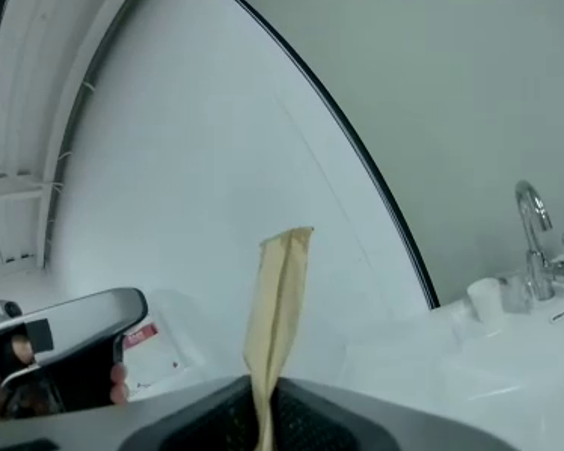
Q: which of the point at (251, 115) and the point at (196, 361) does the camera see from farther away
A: The point at (196, 361).
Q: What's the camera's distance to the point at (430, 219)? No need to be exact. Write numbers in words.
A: Sixty centimetres.
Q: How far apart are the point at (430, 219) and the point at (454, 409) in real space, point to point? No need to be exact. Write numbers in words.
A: Forty-nine centimetres.
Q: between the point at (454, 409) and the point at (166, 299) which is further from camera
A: The point at (166, 299).
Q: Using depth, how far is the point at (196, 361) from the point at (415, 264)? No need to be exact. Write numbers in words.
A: One hundred one centimetres.
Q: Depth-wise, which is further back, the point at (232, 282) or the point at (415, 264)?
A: The point at (232, 282).
